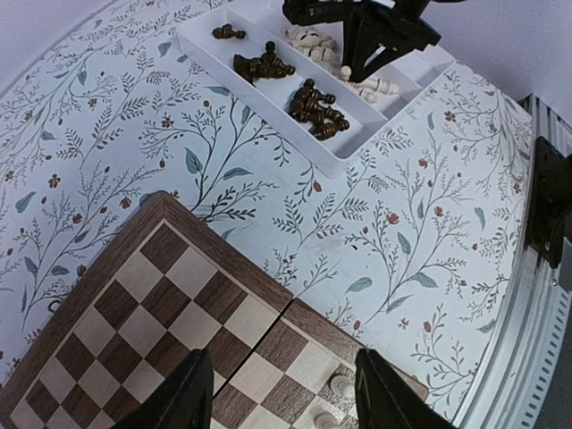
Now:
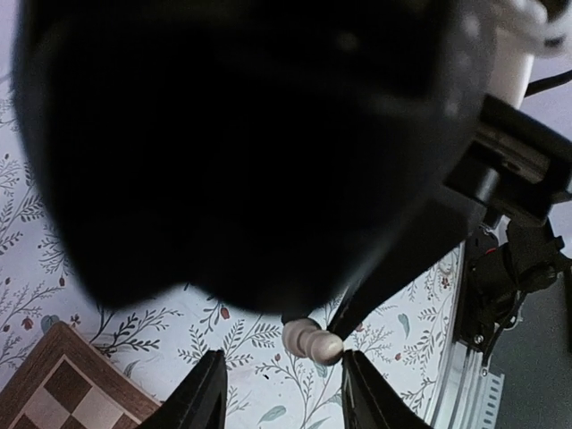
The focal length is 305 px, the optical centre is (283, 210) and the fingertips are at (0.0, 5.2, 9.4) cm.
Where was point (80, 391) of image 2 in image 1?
[177, 252]
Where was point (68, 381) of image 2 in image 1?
[165, 243]
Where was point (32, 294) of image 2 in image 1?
[132, 177]
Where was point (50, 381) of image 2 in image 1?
[147, 244]
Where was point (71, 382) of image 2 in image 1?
[168, 244]
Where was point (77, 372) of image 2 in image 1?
[175, 233]
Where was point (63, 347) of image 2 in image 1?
[163, 212]
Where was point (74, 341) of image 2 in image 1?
[175, 206]
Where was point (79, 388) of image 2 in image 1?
[176, 249]
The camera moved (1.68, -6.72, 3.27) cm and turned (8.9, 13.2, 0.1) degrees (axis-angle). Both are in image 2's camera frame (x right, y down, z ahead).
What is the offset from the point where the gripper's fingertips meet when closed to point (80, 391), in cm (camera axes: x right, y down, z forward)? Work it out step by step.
Match in image 1: (177, 252)
Lens distortion: too large to triangulate
Depth ≈ 16.1 cm
Right of the camera ≈ -14.8 cm
Down from the camera ≈ 13.3 cm
Offset = (right, down, depth) - fingertips = (-14.8, 13.3, 16.1) - (0.0, 5.2, 9.4) = (-14.8, 8.1, 6.7) cm
Is that point where the fingertips would close? no
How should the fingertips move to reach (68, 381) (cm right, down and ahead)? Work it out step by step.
Match in image 1: (165, 243)
Lens distortion: too large to triangulate
Depth ≈ 16.2 cm
Right of the camera ≈ -16.0 cm
Down from the camera ≈ 12.7 cm
Offset = (right, down, depth) - fingertips = (-16.0, 12.7, 16.2) - (0.0, 5.2, 9.4) = (-16.0, 7.5, 6.8) cm
Is that point where the fingertips would close? no
